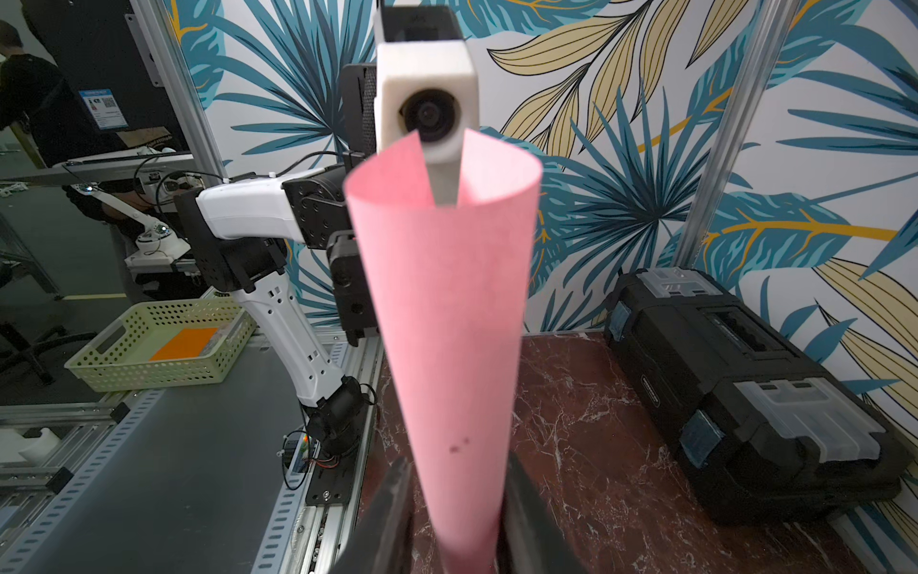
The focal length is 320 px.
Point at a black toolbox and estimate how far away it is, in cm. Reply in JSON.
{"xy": [782, 449], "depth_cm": 38.9}
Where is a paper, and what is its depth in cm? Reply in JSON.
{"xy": [447, 259], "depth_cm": 4.0}
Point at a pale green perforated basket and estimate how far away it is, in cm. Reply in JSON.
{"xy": [113, 363], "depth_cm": 73.8}
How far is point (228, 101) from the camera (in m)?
0.586
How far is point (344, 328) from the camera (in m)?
0.176
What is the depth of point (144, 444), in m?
0.610
